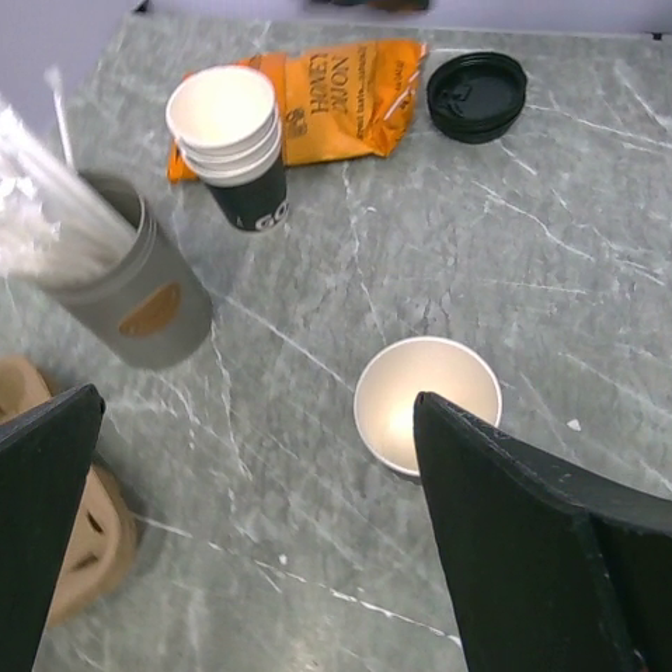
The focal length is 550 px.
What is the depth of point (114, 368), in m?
0.520
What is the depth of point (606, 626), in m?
0.064
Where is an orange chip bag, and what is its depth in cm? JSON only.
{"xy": [344, 97], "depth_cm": 56.7}
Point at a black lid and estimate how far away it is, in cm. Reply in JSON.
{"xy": [479, 90], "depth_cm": 53.8}
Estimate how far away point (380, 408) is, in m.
0.360
